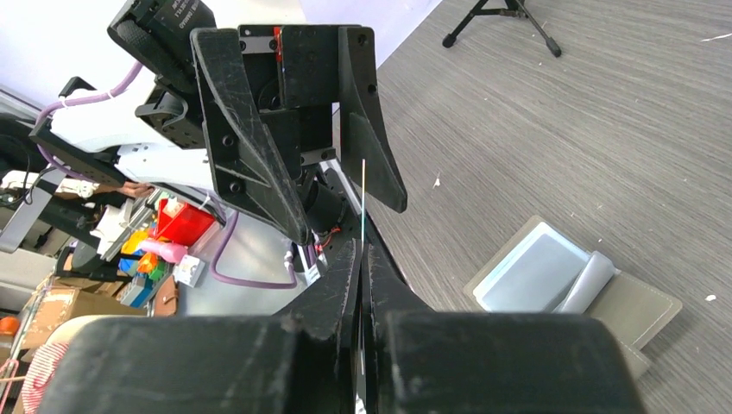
Input: Estimate the camera's range to the spot at pixel 631,84. Answer in a sentence.
Output: Measured from the camera, the spot at pixel 631,84 is 14.3 inches away.
Input: Estimate the camera's range to the spot at pixel 178,170. Answer in a sentence.
Output: Measured from the camera, the spot at pixel 178,170 is 18.7 inches away.
Input: Estimate the camera's range to the spot at pixel 439,290. Answer in a sentence.
Output: Measured from the camera, the spot at pixel 439,290 is 15.7 inches away.
Input: Estimate the camera's range to the spot at pixel 321,302. Answer in a sentence.
Output: Measured from the camera, the spot at pixel 321,302 is 3.4 inches away.
Input: Estimate the camera's range to the spot at pixel 703,29. Answer in a sentence.
Output: Measured from the camera, the spot at pixel 703,29 is 13.5 inches away.
Input: Estimate the camera's range to the spot at pixel 655,122. Answer in a sentence.
Output: Measured from the camera, the spot at pixel 655,122 is 13.1 inches away.
Input: Checking: how far is the spot at pixel 655,122 from the spot at pixel 631,84? Answer in a sentence.
Output: The actual distance between the spot at pixel 655,122 and the spot at pixel 631,84 is close to 2.2 inches.
Input: How distant is the spot at pixel 257,236 from the spot at pixel 703,29? Answer in a sentence.
Output: Measured in 3D, the distance from the spot at pixel 703,29 to the spot at pixel 257,236 is 26.1 inches.
